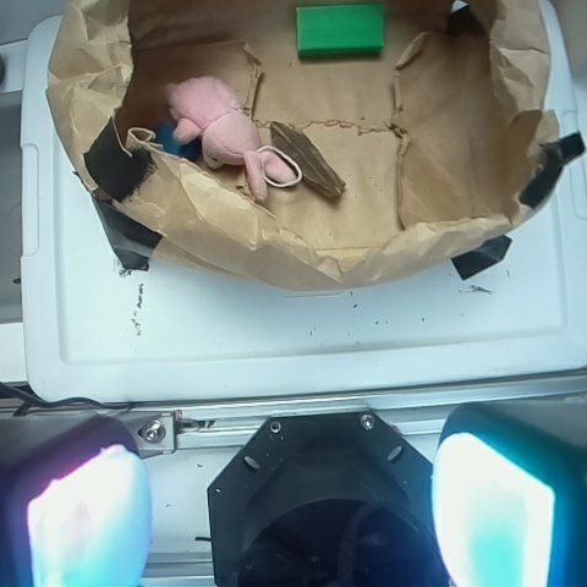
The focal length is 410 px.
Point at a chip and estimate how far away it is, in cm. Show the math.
Location: (310, 160)
Edges: (274, 121), (338, 200)
Span in the image = √((338 - 274)² + (200 - 121)²) = 102 px
True span ≈ 7.1 cm
Distance = focal length · true span / span in the image = 410 · 7.1 / 102 = 28.5 cm
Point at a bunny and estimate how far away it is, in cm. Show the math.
Location: (224, 129)
Edges: (180, 82), (266, 198)
Span in the image = √((266 - 180)² + (198 - 82)²) = 144 px
True span ≈ 9.4 cm
Distance = focal length · true span / span in the image = 410 · 9.4 / 144 = 26.8 cm
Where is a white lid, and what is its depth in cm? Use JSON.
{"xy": [307, 332], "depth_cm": 28.1}
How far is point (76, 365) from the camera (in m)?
0.287
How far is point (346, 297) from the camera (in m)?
0.282
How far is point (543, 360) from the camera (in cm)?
27.4
